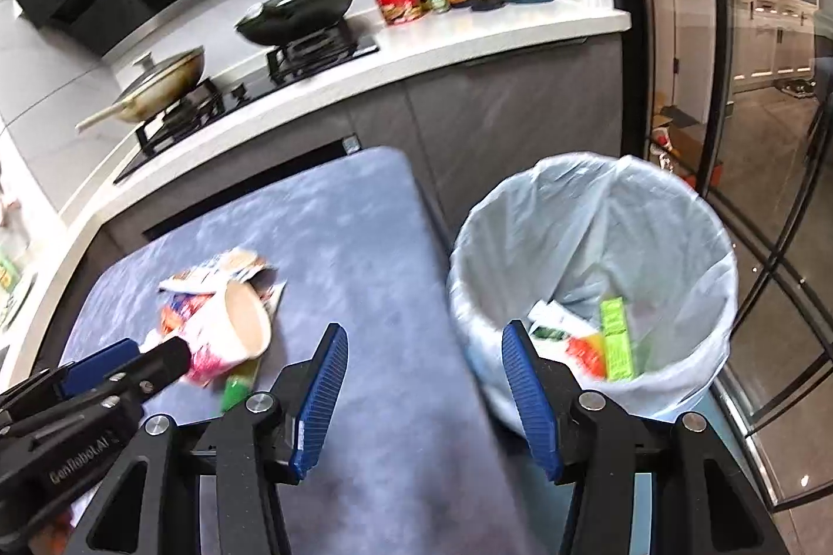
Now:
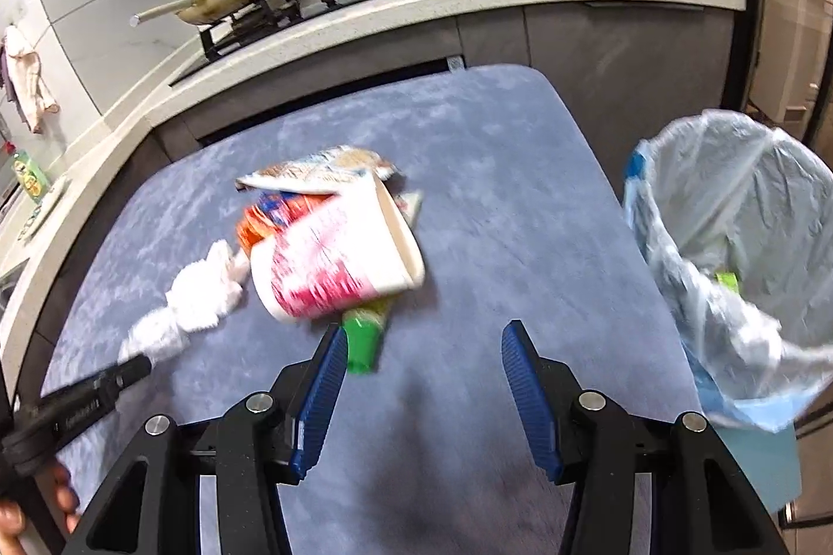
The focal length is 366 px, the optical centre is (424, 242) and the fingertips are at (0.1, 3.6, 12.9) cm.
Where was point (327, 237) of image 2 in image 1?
[203, 328]
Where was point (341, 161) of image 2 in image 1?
[227, 264]
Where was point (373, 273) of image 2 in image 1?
[225, 352]
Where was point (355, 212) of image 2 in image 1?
[214, 310]
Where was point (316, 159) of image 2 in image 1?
[211, 263]
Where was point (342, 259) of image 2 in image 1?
[208, 344]
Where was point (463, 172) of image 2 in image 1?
[316, 261]
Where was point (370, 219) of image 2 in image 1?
[222, 315]
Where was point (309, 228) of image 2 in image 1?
[196, 320]
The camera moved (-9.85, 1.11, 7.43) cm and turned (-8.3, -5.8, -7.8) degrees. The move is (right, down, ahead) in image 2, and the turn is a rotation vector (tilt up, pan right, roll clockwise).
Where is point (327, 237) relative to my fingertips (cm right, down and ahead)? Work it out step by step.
In image 1: (203, 328)
Lens distortion: too large to triangulate
Depth ~ 17.6 cm
Right of the camera = (x - centre x) * depth / focal length = (327 - 424) * 17.6 / 366 = -4.7 cm
Down from the camera = (y - centre y) * depth / focal length = (237 - 242) * 17.6 / 366 = -0.2 cm
Offset = (right, down, depth) - fingertips = (-4.7, -0.2, 17.6) - (0.1, 3.6, 12.9) = (-4.8, -3.8, 4.7) cm
Between the fingers? no
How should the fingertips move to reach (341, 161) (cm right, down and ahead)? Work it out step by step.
In image 1: (227, 264)
Lens distortion: too large to triangulate
Depth ~ 27.3 cm
Right of the camera ~ -6.4 cm
Down from the camera ~ -6.3 cm
Offset = (right, down, depth) - fingertips = (-6.4, -6.3, 27.3) - (0.1, 3.6, 12.9) = (-6.5, -9.9, 14.4) cm
Between the fingers? no
